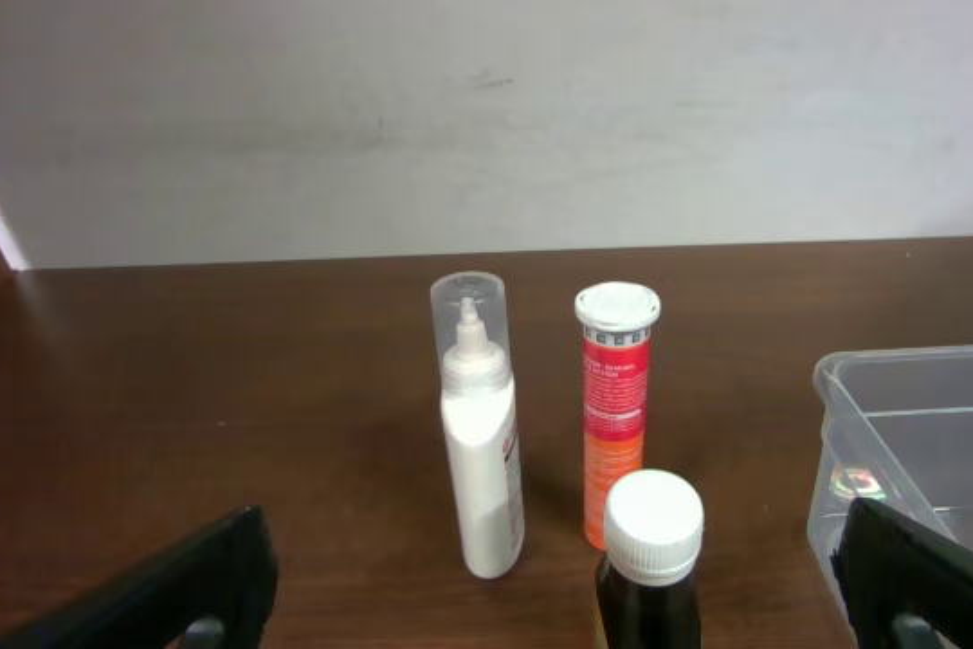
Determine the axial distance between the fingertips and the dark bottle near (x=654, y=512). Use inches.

2.4

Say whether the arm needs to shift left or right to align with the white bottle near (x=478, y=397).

left

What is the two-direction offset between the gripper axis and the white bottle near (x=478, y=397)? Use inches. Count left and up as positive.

[1.3, -2.4]

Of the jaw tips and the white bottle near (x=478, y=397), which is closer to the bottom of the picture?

the jaw tips

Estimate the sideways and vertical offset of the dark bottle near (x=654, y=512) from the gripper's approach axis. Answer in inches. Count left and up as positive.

[-1.1, -2.2]

